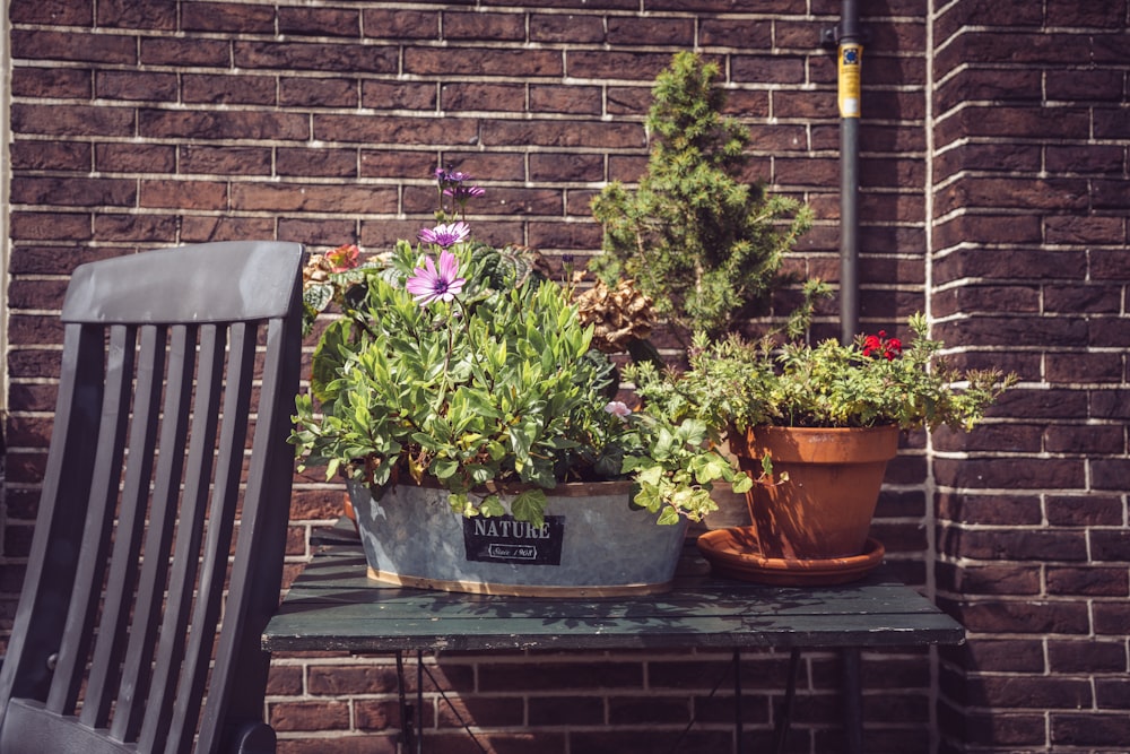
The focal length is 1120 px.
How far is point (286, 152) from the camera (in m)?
1.748
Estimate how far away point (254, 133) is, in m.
1.743
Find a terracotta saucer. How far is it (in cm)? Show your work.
Position in the image: (780, 570)
Endpoints: (698, 549), (877, 565)
Apparent span = √((877 − 698)² + (565 − 549)²) = 180 px
Actual span ≈ 20.1 cm
Depth = focal length × actual span / apparent span = 1120 × 20.1 / 180 = 125.1 cm
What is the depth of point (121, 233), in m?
1.727
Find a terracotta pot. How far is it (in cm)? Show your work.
Position in the image: (816, 487)
Endpoints: (754, 531), (897, 431)
Apparent span = √((897 − 754)² + (531 − 431)²) = 174 px
Actual span ≈ 19.6 cm
Depth = focal length × actual span / apparent span = 1120 × 19.6 / 174 = 126.2 cm
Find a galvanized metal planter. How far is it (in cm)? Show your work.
Position in the image: (519, 547)
Endpoints: (361, 536), (681, 549)
Apparent span = √((681 − 361)² + (549 − 536)²) = 320 px
Actual span ≈ 33.6 cm
Depth = focal length × actual span / apparent span = 1120 × 33.6 / 320 = 117.6 cm
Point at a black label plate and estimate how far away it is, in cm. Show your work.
Position in the image: (514, 540)
Endpoints: (463, 538), (562, 542)
Apparent span = √((562 − 463)² + (542 − 538)²) = 99 px
Actual span ≈ 10.2 cm
Depth = focal length × actual span / apparent span = 1120 × 10.2 / 99 = 115.4 cm
